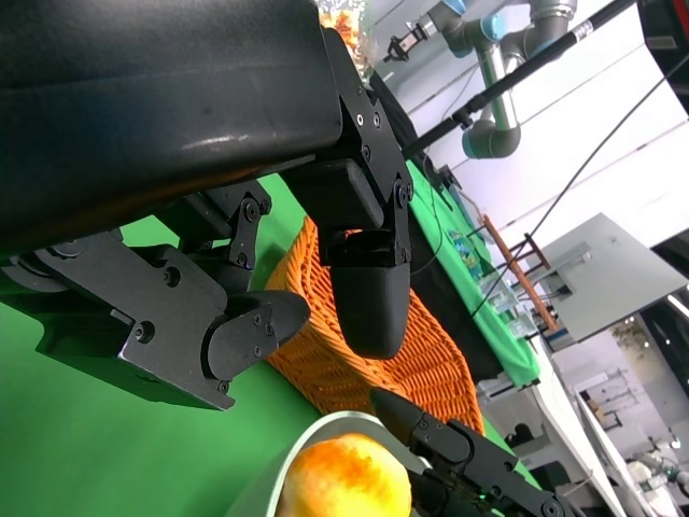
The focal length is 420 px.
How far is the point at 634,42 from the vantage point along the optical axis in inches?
66.68

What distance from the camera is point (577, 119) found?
71.95 inches

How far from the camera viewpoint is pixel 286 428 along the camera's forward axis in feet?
1.084

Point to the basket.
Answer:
(377, 371)

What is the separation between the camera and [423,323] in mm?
541

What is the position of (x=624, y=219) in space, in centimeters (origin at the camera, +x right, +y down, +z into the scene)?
(127.7, -18.9, 194.6)

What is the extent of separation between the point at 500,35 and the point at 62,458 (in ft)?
4.643

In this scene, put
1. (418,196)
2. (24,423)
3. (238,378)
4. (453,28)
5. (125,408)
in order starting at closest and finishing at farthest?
(24,423)
(125,408)
(238,378)
(418,196)
(453,28)

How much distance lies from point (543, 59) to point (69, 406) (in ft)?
2.822

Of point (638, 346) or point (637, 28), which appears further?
point (638, 346)

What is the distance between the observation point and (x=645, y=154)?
5.947 feet

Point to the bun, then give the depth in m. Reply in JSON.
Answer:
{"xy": [345, 479], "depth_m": 0.187}

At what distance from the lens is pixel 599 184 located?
6.175 ft

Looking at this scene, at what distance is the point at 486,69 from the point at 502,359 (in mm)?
881

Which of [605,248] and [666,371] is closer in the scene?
[605,248]

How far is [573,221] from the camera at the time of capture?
197.1 centimetres

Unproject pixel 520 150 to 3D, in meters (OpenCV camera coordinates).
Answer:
(0.764, -0.496, 1.901)

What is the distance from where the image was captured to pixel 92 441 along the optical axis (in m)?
0.211

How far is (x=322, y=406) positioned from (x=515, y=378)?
80.9 cm
